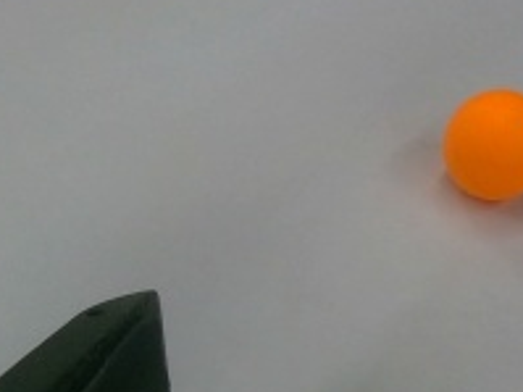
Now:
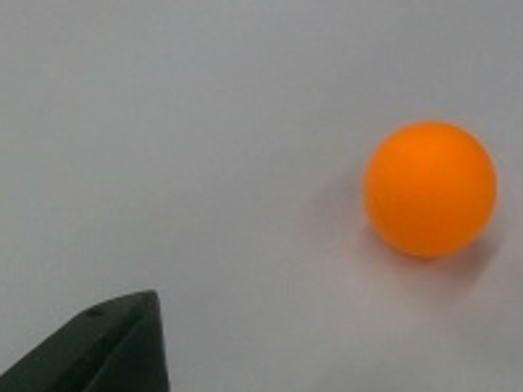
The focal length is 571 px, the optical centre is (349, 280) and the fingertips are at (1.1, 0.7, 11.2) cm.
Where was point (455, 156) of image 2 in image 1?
[521, 119]
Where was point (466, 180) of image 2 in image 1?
out of view
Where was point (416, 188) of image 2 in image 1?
[490, 141]
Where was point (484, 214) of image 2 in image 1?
out of view
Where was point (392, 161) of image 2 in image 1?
[468, 122]
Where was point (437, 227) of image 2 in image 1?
[505, 173]
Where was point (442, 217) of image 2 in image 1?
[510, 164]
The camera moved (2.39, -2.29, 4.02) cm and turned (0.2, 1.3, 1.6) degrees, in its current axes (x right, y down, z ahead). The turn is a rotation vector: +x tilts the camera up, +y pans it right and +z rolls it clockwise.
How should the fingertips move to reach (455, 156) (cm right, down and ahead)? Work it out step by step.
In image 1: (521, 119)
Lens distortion: small
Corrected for the turn = (521, 119) rotated by (-0.2, -1.3, -1.6) degrees = (502, 118)
Disparity in x = 502 - 455 = 47 px
Pixels from centre = 502 - 349 = 153 px
Depth = (focal length * move right - pixels from centre * move ahead) / disparity = (571 * 2.39 - 153 * 4.02) / 47 = (1364.69 - 615.06) / 47 = 749.63 / 47 = 15.9 cm
Right of the camera = (x - centre x) * depth / focal length = (455 - 349) * 15.9 / 571 = 3.0 cm
Down from the camera = (y - centre y) * depth / focal length = (156 - 280) * 15.9 / 571 = -3.5 cm
Offset = (right, down, depth) - fingertips = (3.0, -3.5, 15.9) - (1.1, 0.7, 11.2) = (1.9, -4.2, 4.7) cm
Between the fingers? no
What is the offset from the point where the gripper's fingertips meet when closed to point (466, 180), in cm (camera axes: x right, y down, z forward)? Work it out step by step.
In image 1: out of view, so can't triangulate
Depth by eye: about 15.6 cm
Right of the camera = (x - centre x) * depth / focal length = (466 - 349) * 15.6 / 571 = 3.2 cm
Down from the camera = (y - centre y) * depth / focal length = (180 - 280) * 15.6 / 571 = -2.7 cm
Offset = (right, down, depth) - fingertips = (3.2, -2.7, 15.6) - (1.1, 0.7, 11.2) = (2.1, -3.4, 4.4) cm
Between the fingers? no
